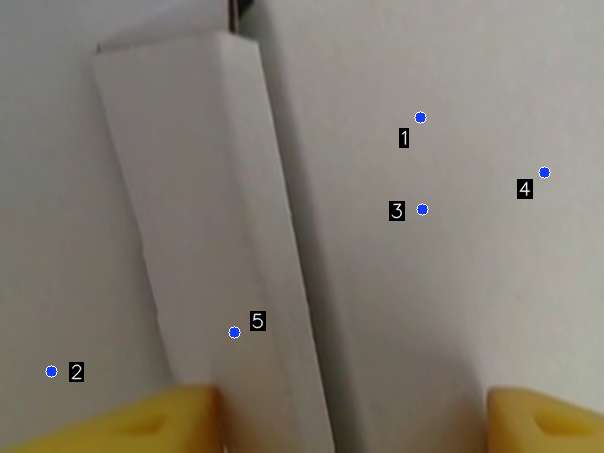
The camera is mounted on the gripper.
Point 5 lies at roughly 88 mm from the camera.
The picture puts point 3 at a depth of 86 mm.
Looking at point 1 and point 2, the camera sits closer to point 1.
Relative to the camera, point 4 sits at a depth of 99 mm.
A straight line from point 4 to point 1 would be 25 mm long.
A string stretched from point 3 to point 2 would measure 58 mm.
